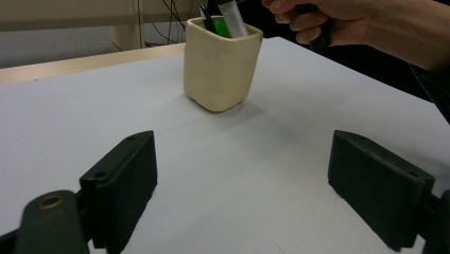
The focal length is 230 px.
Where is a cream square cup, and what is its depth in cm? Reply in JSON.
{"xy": [221, 57], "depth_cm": 27.5}
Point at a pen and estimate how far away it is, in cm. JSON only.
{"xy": [208, 25], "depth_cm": 29.4}
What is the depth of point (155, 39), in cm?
215.4
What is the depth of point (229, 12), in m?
0.283
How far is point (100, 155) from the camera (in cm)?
24.3
